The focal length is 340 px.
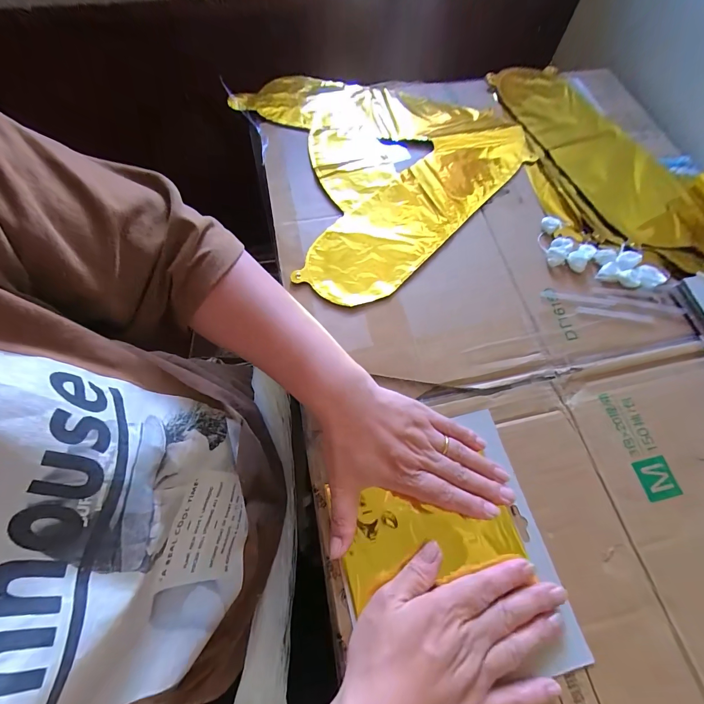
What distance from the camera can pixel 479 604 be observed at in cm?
24.6

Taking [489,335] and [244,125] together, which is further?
[244,125]

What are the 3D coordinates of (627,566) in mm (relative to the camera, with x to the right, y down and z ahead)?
(222, 173, 275)

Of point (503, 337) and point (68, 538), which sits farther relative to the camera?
point (503, 337)

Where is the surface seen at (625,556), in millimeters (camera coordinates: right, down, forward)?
(222, 166, 277)

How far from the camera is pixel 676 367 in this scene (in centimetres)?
34.9

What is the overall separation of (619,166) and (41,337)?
0.639m

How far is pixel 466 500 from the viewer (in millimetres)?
273

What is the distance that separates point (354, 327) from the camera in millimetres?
348

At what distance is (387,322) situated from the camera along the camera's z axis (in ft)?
1.151

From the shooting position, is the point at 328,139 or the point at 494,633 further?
the point at 328,139

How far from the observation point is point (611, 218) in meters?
0.428

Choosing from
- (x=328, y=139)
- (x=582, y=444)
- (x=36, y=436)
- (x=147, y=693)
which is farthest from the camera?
(x=328, y=139)

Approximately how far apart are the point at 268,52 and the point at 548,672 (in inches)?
28.48

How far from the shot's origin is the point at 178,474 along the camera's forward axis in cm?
24.6

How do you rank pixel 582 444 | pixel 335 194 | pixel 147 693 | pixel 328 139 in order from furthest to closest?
pixel 328 139
pixel 335 194
pixel 582 444
pixel 147 693

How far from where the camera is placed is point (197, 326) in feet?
0.881

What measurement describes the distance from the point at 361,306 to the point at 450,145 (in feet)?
0.909

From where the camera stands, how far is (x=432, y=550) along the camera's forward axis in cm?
26.2

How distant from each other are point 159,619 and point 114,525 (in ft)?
0.405

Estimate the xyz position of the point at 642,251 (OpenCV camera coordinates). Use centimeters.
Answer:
(34.3, -11.9, 40.3)

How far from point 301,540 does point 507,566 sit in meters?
0.352
